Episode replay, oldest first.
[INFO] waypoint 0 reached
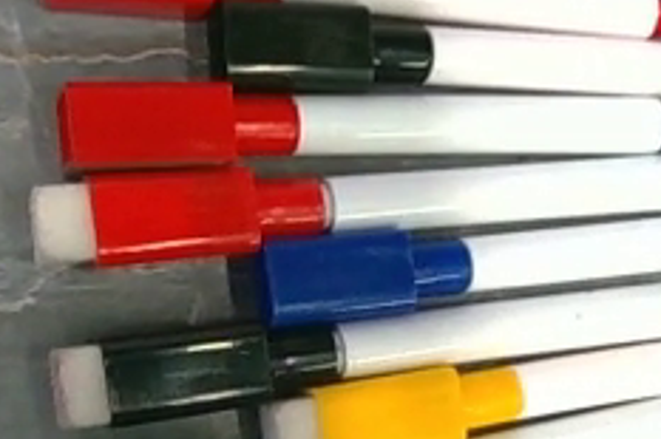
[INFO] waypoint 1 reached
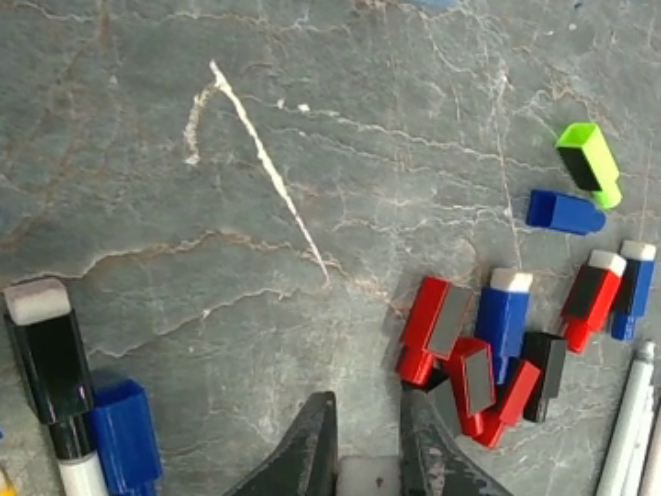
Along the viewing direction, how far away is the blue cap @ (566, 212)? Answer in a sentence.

It's roughly 25cm from the lens.

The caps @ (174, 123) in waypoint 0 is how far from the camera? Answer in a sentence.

Its depth is about 15cm.

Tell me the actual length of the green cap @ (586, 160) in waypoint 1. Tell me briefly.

About 4cm, I think.

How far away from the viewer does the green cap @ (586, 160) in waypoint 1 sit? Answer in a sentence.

I'd estimate 25cm.

